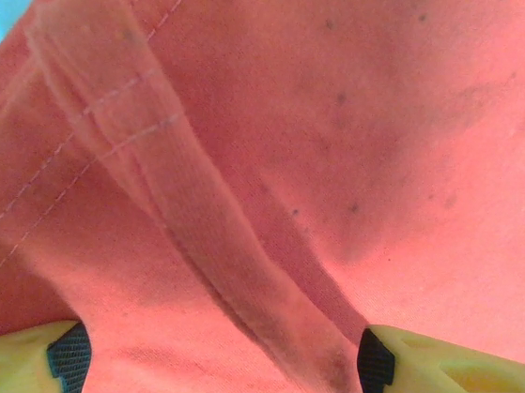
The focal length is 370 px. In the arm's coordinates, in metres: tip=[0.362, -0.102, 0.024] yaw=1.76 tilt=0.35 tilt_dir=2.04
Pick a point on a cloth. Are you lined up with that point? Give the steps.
Cloth: pixel (231, 172)
Where the gripper would land: (212, 323)
Error right in the picture: about 0.006 m
Error up in the picture: about 0.041 m
Picture right, in the arm's axes = (cos(yaw), sin(yaw)) = (cos(1.76), sin(1.76)) = (-0.188, 0.982)
Picture up, in the arm's axes = (-sin(yaw), cos(yaw)) = (-0.982, -0.188)
Move = error right * picture right + error up * picture up = 0.006 * (-0.188, 0.982) + 0.041 * (-0.982, -0.188) = (-0.041, -0.002) m
Goal = tip + move = (0.362, -0.102) + (-0.041, -0.002) = (0.321, -0.104) m
Distance to move = sqrt((-0.041)^2 + (-0.002)^2) = 0.041 m
Lined up (within 0.02 m)? 0.041 >= 0.02, so no
